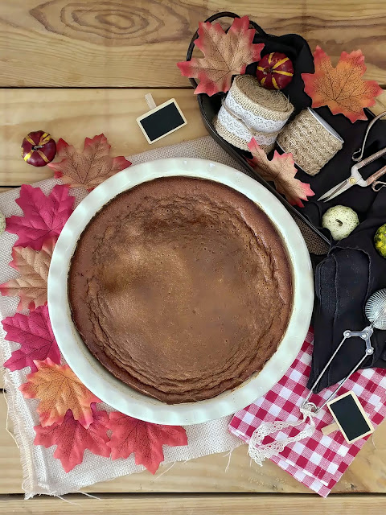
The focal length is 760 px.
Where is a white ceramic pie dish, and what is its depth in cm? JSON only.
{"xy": [118, 387], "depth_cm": 78.5}
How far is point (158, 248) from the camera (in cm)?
77.5
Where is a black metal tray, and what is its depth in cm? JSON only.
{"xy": [214, 108], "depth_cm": 84.2}
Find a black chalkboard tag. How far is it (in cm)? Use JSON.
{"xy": [348, 418], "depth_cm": 83.0}
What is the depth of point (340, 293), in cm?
80.0
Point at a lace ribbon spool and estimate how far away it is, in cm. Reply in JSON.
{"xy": [252, 114], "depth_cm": 76.5}
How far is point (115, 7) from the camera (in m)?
0.86
